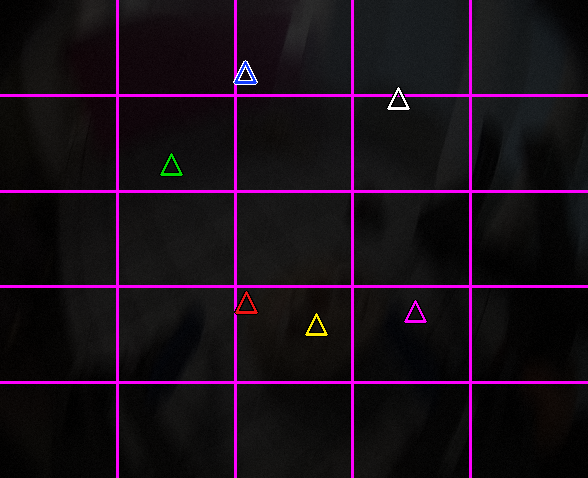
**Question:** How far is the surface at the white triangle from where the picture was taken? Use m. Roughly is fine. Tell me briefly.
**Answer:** The camera is 0.25 meters from the surface at the white triangle.

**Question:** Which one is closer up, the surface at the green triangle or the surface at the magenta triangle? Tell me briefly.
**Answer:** The surface at the magenta triangle, it seems.

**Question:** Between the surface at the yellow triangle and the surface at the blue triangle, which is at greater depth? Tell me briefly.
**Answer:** The surface at the blue triangle sits farther back.

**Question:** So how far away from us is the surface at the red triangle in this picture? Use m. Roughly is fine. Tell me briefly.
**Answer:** Roughly 0.14 meters from the viewpoint.

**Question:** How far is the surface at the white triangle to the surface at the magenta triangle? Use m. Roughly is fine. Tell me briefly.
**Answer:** roughly 0.29 meters

